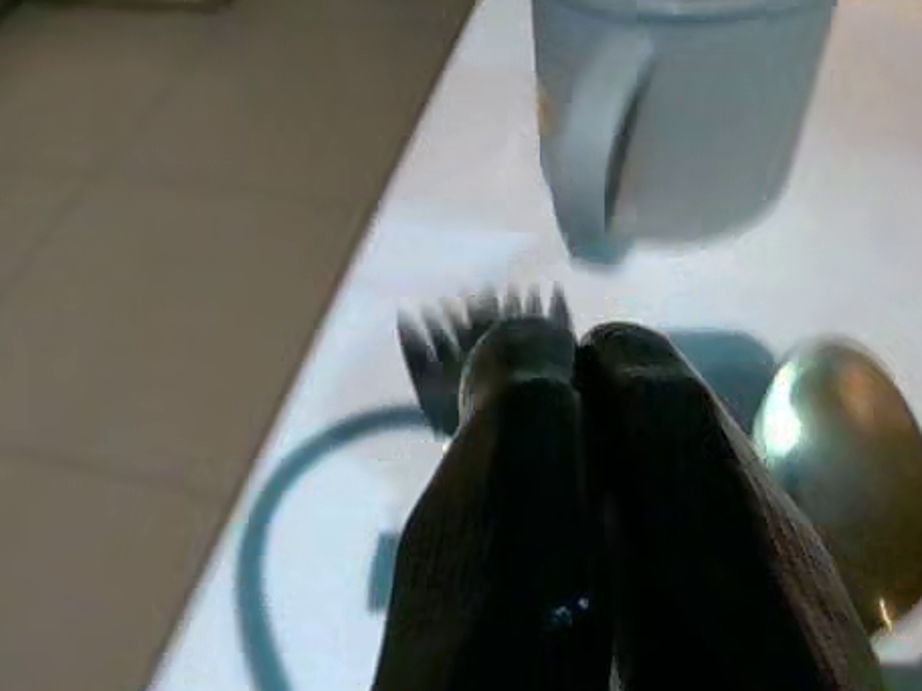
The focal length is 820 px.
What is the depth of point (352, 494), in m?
0.195
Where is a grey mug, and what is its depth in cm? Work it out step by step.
Location: (682, 75)
Endpoints: (535, 57), (827, 31)
Apparent size = sqrt((827 - 535)^2 + (57 - 31)^2) = 293 px
True size ≈ 6.8 cm
Depth = focal length * true size / apparent size = 820 * 6.8 / 293 = 19.0 cm
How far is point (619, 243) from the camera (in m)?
0.222
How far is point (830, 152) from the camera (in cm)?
26.0
